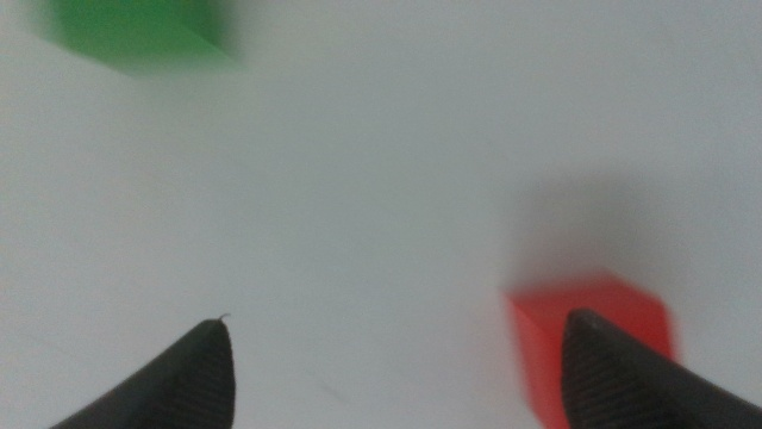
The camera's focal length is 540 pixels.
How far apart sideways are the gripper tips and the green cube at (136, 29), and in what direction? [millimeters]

left by 99

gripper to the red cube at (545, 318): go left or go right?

right

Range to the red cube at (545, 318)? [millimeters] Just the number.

220

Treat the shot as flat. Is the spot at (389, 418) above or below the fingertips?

Below

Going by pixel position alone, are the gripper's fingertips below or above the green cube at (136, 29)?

Below

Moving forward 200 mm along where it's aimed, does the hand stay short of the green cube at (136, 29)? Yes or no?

No

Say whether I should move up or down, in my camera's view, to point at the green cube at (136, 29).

up

